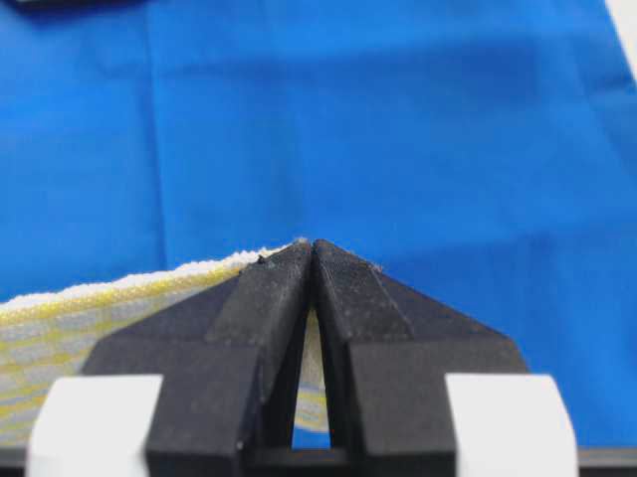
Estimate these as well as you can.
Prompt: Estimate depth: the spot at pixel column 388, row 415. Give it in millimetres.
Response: 82 millimeters

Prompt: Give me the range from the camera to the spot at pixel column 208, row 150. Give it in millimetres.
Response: 369 millimeters

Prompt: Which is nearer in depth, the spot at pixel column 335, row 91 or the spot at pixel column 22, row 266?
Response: The spot at pixel column 22, row 266

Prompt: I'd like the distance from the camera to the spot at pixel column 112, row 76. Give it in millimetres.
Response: 394 millimeters

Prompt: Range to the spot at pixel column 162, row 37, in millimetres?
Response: 411 millimeters

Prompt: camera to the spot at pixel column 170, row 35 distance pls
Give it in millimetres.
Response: 412 millimeters

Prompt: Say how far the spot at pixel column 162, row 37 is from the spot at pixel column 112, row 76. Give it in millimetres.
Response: 43 millimeters

